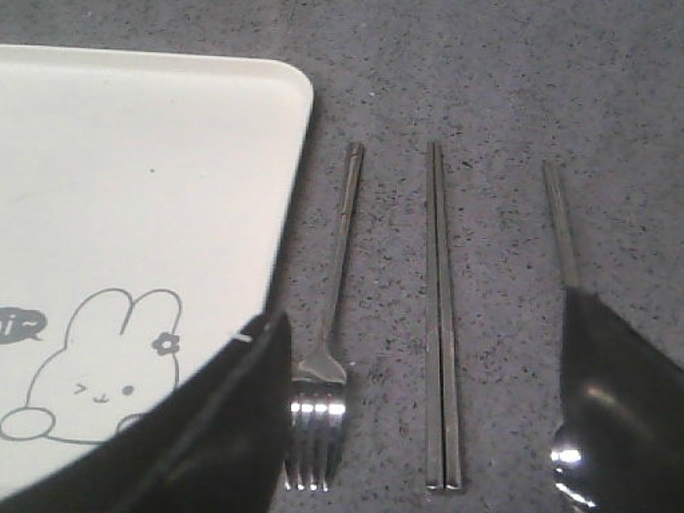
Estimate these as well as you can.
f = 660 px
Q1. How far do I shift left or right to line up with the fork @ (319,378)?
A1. Left: 5 cm

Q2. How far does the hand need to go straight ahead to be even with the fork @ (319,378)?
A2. 14 cm

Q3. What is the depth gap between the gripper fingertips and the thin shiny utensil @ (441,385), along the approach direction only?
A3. 14 cm

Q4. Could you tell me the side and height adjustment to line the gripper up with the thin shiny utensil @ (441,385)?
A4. Right: 1 cm / down: 11 cm

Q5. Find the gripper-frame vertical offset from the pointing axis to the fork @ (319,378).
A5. Down: 11 cm

